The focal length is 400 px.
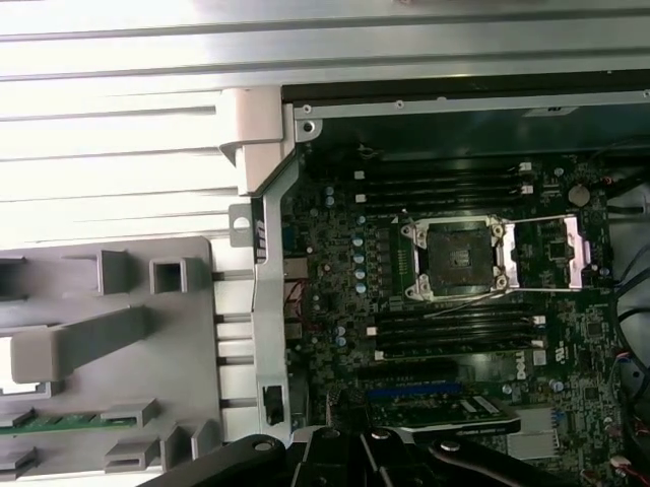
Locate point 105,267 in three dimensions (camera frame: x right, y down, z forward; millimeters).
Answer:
(-184, 17, 337)

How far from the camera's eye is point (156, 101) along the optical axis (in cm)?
38.3

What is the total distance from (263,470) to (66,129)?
0.402 m

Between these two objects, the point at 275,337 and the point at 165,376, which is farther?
the point at 165,376

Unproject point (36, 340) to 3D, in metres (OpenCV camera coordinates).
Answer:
(-0.167, 0.054, 0.231)

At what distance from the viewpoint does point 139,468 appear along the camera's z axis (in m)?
0.344

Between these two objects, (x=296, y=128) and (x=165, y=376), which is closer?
(x=296, y=128)

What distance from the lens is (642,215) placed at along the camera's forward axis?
0.384 metres

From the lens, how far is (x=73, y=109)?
1.250 ft

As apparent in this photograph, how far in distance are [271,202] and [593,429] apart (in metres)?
0.362

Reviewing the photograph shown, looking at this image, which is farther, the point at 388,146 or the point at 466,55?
the point at 466,55

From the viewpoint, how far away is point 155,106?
0.382 metres

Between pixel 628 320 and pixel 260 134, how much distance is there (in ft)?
1.268

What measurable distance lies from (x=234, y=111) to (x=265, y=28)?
0.730ft

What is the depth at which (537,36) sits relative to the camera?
39.0cm

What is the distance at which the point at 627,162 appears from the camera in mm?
383

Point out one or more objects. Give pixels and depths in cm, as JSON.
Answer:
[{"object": "narrow green memory stick", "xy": [51, 420], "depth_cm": 35.2}]

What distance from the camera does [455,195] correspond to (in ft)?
1.191
